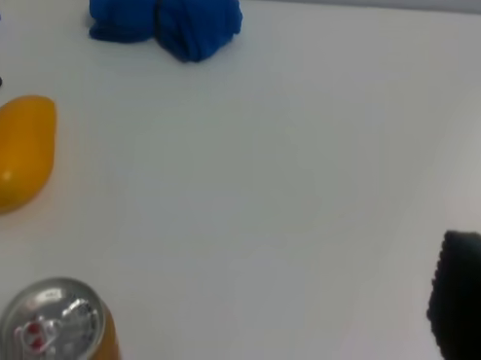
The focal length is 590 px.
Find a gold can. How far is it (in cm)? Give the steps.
Location: (58, 325)
Edges: (0, 318), (112, 318)
Span in the image = 112 - 0 = 112 px
Physical span ≈ 6.1 cm
Depth = focal length × physical span / span in the image = 590 × 6.1 / 112 = 32.1 cm
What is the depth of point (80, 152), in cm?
53.6
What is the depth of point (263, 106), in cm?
57.7
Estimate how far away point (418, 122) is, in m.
0.560
